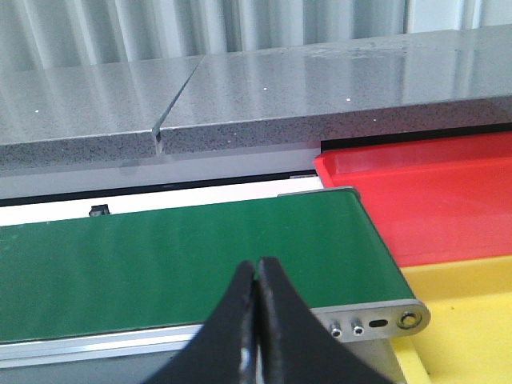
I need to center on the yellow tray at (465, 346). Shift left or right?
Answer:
Right.
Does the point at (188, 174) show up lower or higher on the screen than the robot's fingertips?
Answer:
Higher.
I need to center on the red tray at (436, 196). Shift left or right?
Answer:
Right.
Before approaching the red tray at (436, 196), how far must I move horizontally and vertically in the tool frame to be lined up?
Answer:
Right 9 inches; down 5 inches.
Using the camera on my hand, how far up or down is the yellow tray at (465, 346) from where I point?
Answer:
Down 6 inches.
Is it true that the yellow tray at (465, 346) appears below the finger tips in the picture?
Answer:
Yes.
